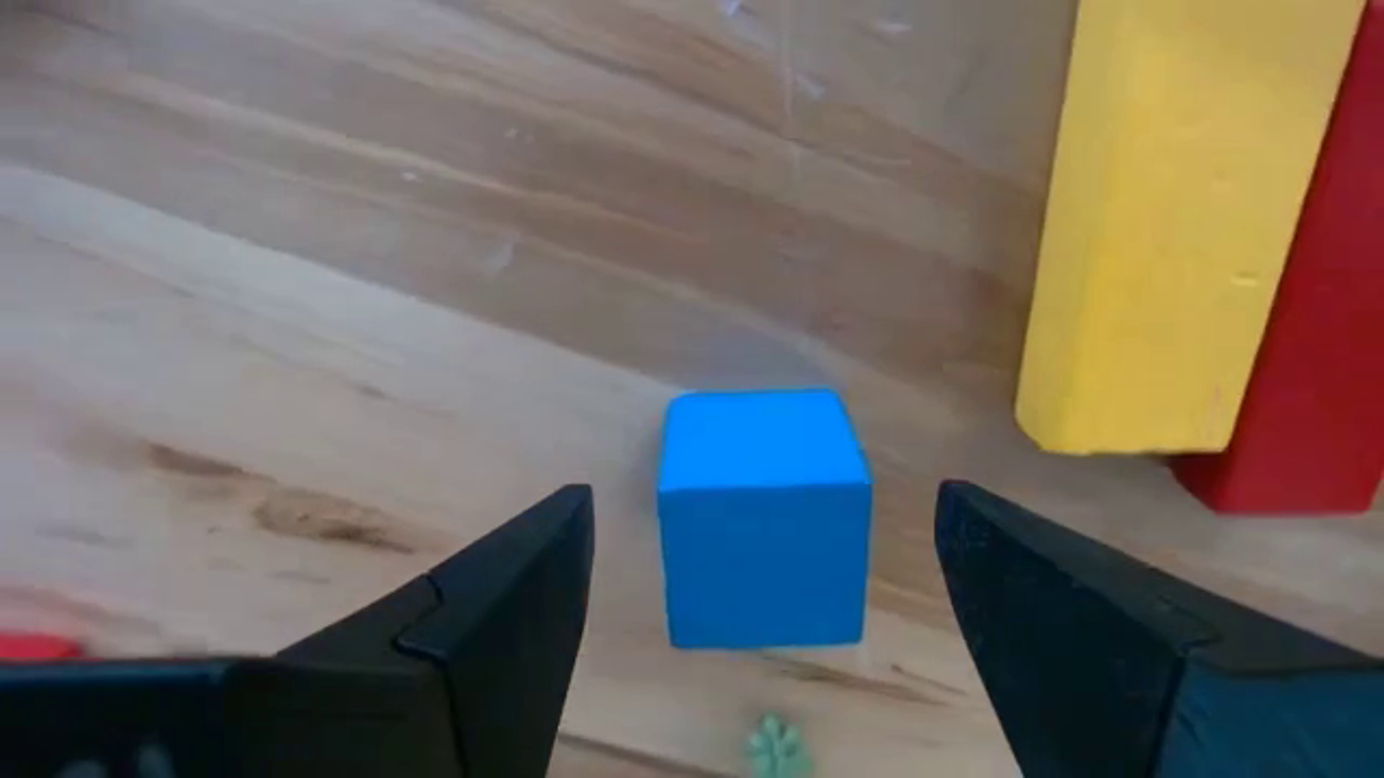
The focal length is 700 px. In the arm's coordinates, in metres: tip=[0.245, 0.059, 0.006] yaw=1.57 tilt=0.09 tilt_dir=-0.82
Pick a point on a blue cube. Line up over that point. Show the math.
Blue cube: at (766, 472)
Where the gripper would land: (773, 510)
Offset right in the image: about -0.002 m
Offset up in the image: about 0.010 m
Image right, in the arm's axes = (cos(yaw), sin(yaw)) = (cos(1.57), sin(1.57)) = (0.001, 1.000)
Image up, in the arm's axes = (-sin(yaw), cos(yaw)) = (-1.000, 0.001)
Move = offset right * image right + offset up * image up = -0.002 * (0.001, 1.000) + 0.010 * (-1.000, 0.001) = (-0.010, -0.002) m
New position = tip + move = (0.245, 0.059) + (-0.010, -0.002) = (0.235, 0.057) m
Distance to move = sqrt((-0.010)^2 + (-0.002)^2) = 0.010 m
Already lined up (within 0.02 m)? 0.010 < 0.02, so yes
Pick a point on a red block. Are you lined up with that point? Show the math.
Red block: at (1300, 465)
Where the gripper would land: (773, 510)
Offset right in the image: about 0.085 m
Offset up in the image: about 0.005 m
Image right, in the arm's axes = (cos(yaw), sin(yaw)) = (cos(1.57), sin(1.57)) = (0.001, 1.000)
Image up, in the arm's axes = (-sin(yaw), cos(yaw)) = (-1.000, 0.001)
Move = offset right * image right + offset up * image up = 0.085 * (0.001, 1.000) + 0.005 * (-1.000, 0.001) = (-0.005, 0.085) m
New position = tip + move = (0.245, 0.059) + (-0.005, 0.085) = (0.240, 0.144) m
Distance to move = sqrt((-0.005)^2 + 0.085^2) = 0.085 m
Lined up (within 0.02 m)? 0.085 >= 0.02, so no
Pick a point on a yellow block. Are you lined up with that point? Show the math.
Yellow block: at (1203, 83)
Where the gripper would land: (773, 510)
Offset right in the image: about 0.054 m
Offset up in the image: about 0.062 m
Image right, in the arm's axes = (cos(yaw), sin(yaw)) = (cos(1.57), sin(1.57)) = (0.001, 1.000)
Image up, in the arm's axes = (-sin(yaw), cos(yaw)) = (-1.000, 0.001)
Move = offset right * image right + offset up * image up = 0.054 * (0.001, 1.000) + 0.062 * (-1.000, 0.001) = (-0.062, 0.054) m
New position = tip + move = (0.245, 0.059) + (-0.062, 0.054) = (0.183, 0.113) m
Distance to move = sqrt((-0.062)^2 + 0.054^2) = 0.082 m
Lined up (within 0.02 m)? 0.082 >= 0.02, so no
